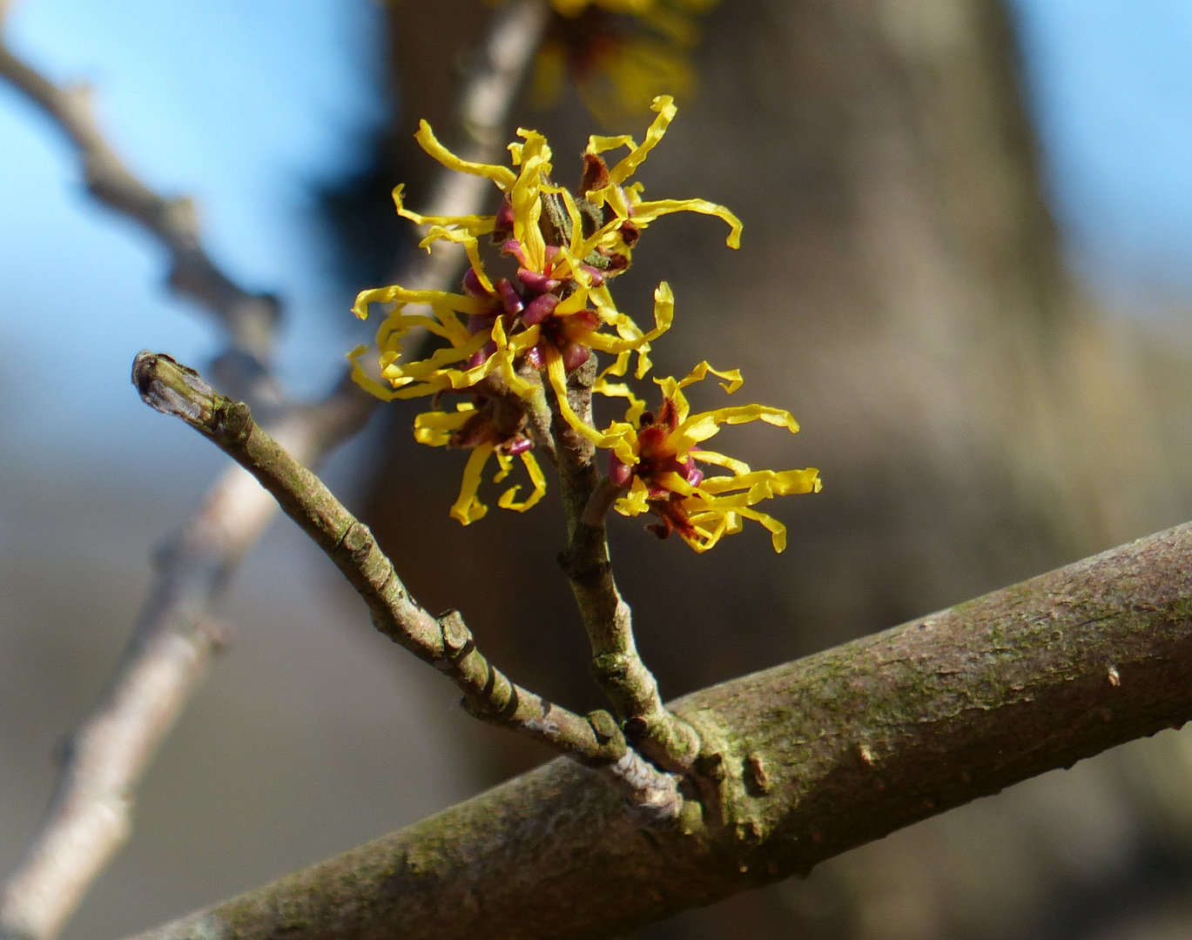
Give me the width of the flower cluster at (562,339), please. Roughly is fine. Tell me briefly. The flower cluster at (562,339): about 37 mm.
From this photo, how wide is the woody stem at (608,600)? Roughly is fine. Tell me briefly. Around 4 mm, I'd say.
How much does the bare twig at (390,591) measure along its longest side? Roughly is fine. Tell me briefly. Roughly 63 mm.
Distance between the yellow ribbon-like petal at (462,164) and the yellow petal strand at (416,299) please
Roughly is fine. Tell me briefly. They're about 15 mm apart.
